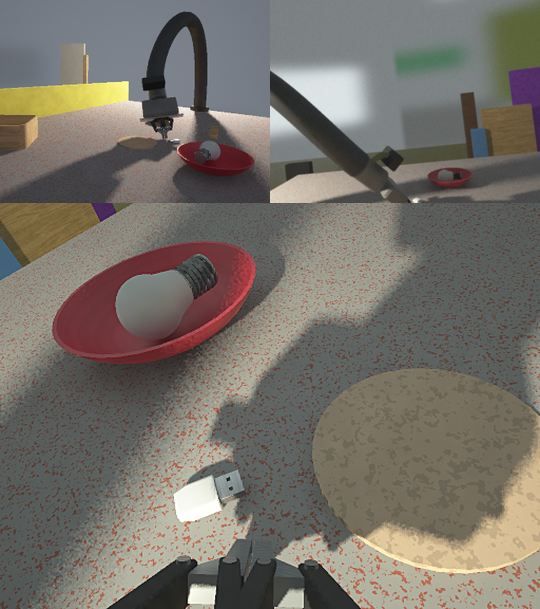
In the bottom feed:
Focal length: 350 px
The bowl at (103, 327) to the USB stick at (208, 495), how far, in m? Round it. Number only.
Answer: 0.18
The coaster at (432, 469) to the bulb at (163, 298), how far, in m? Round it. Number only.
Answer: 0.18
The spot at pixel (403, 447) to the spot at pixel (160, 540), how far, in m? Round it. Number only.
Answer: 0.12
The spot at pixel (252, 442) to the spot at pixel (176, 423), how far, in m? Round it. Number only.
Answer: 0.05
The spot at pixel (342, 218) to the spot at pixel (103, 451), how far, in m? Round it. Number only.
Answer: 0.30
